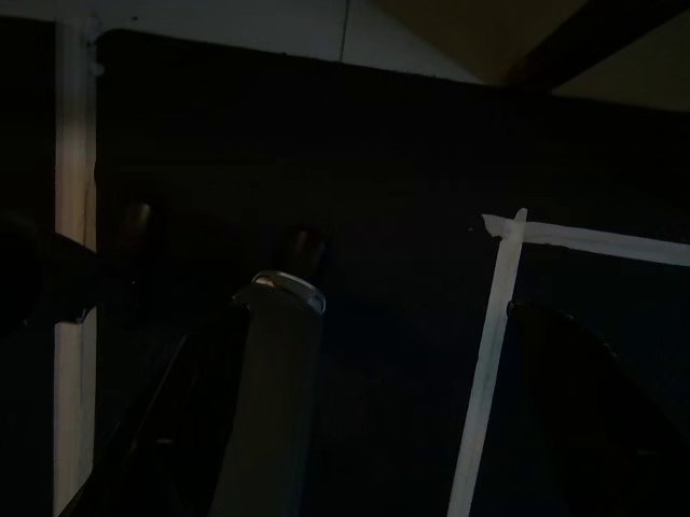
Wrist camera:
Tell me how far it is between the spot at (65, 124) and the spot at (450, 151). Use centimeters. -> 55.5
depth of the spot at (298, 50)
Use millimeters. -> 619
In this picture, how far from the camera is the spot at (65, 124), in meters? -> 0.639
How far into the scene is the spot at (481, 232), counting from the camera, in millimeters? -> 633
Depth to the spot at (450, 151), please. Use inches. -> 24.6
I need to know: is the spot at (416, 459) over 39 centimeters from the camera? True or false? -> true
